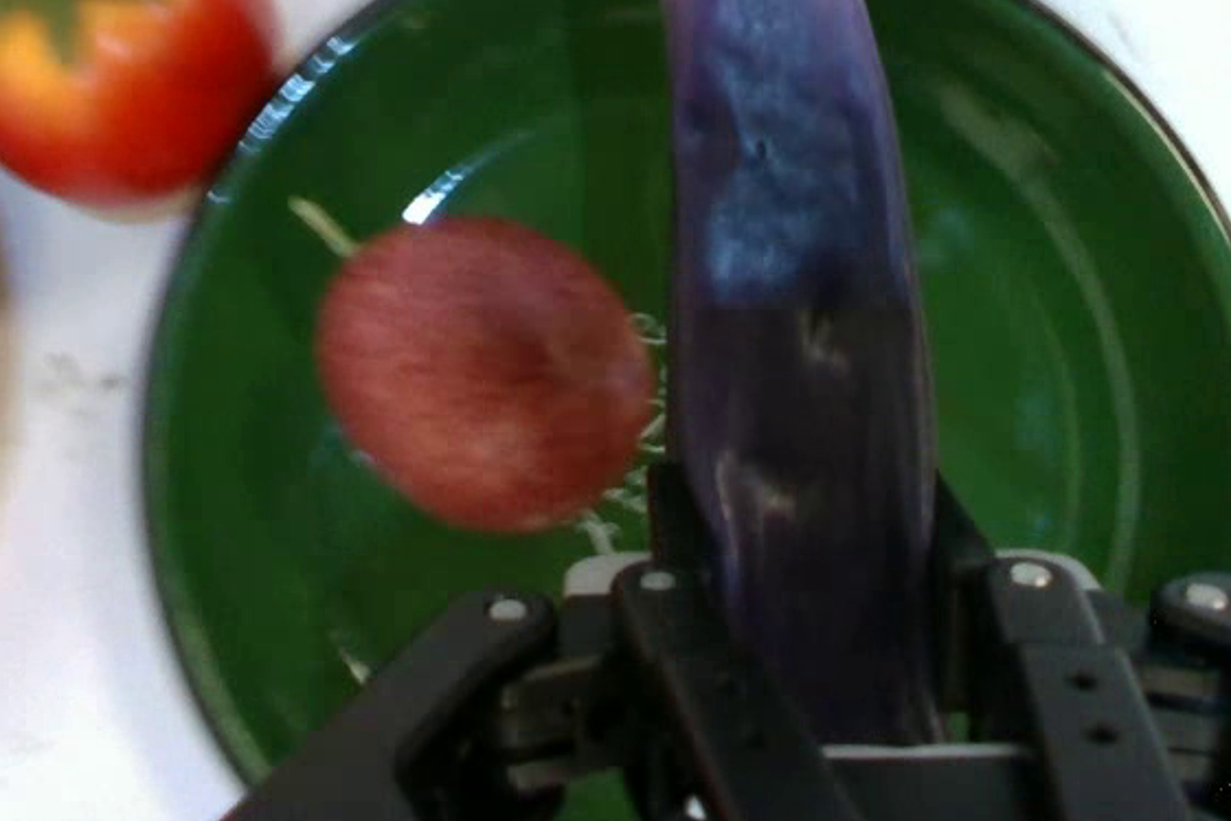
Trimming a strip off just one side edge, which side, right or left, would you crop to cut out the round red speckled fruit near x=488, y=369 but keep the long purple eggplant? left
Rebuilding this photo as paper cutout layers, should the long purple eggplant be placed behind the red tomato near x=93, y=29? no
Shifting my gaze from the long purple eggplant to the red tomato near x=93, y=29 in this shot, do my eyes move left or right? left
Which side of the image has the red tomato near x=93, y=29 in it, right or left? left
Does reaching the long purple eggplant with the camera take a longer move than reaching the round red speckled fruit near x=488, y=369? no
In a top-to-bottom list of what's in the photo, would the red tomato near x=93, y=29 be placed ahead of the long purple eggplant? yes
